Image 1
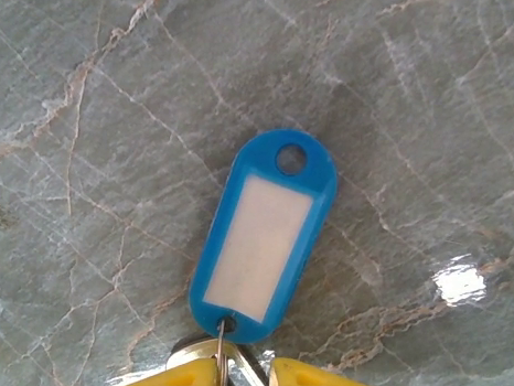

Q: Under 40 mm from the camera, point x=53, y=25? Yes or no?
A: no
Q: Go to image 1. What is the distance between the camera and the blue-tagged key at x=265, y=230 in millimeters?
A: 90
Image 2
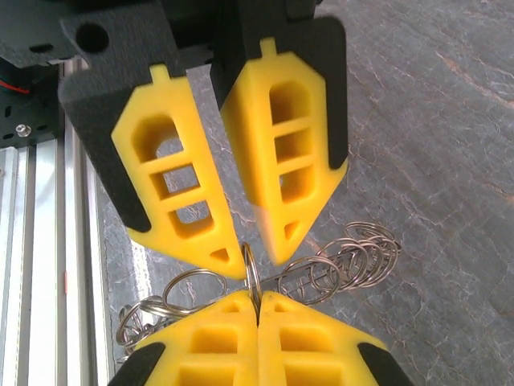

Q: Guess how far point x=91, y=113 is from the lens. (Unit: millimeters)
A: 67
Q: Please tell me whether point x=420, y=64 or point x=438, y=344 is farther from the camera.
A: point x=420, y=64
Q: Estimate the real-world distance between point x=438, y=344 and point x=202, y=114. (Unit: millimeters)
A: 292
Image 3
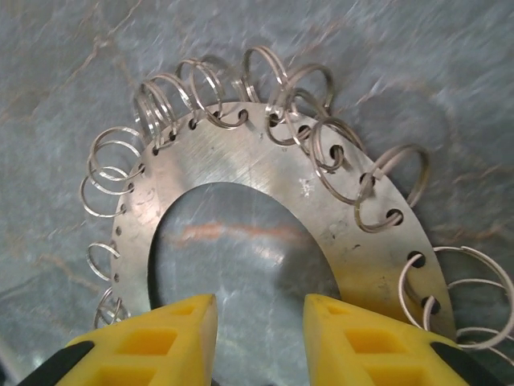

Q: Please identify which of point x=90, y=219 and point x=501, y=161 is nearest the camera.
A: point x=501, y=161
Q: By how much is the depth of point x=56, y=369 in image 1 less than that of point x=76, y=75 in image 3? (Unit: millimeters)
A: 55
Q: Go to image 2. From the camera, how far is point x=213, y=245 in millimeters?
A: 88
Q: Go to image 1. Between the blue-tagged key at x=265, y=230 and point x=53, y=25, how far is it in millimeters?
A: 62
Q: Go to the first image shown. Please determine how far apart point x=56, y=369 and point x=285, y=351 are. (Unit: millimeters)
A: 59
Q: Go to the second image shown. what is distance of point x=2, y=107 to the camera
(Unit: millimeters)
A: 339
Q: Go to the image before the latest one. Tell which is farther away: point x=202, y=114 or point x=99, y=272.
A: point x=202, y=114
